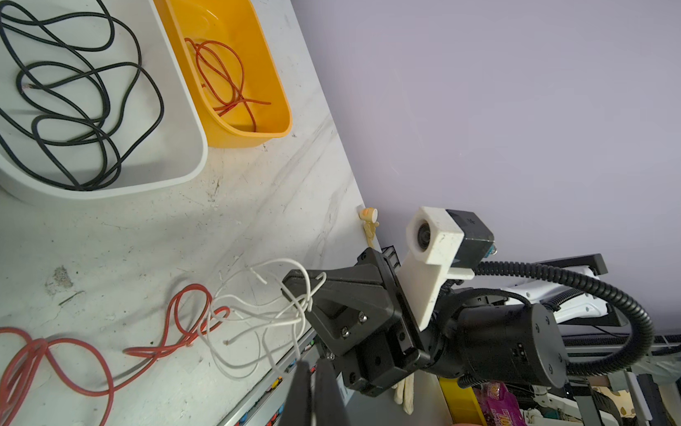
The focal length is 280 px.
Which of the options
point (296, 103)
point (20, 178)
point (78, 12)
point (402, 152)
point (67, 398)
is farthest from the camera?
point (402, 152)

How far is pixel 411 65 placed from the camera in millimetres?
671

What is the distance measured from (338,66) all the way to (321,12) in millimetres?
138

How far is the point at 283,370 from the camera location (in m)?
0.37

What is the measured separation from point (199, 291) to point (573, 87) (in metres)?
0.70

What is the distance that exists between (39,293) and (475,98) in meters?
0.73

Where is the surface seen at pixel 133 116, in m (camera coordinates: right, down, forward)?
(-0.229, -0.099, 0.290)

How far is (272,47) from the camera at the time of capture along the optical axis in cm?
57.3

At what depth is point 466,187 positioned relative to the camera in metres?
0.67

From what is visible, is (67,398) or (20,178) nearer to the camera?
(20,178)

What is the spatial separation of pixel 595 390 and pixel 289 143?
79.1cm

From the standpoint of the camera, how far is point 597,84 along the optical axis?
1.780 ft

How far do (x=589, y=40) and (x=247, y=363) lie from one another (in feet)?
2.42

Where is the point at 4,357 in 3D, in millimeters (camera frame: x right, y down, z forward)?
(-235, 95, 171)

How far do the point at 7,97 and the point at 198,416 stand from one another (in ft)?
1.03

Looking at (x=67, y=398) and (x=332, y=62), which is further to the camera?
(x=332, y=62)

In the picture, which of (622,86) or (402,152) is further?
(402,152)

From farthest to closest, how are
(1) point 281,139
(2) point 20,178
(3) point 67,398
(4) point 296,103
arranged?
(4) point 296,103, (1) point 281,139, (3) point 67,398, (2) point 20,178

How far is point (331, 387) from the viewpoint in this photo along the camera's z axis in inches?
3.07

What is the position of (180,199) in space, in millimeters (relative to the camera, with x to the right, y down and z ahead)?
(-189, -15, 313)

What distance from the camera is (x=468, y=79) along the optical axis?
2.058 ft

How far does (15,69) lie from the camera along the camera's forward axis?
8.49 inches

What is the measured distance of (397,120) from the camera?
71.1cm
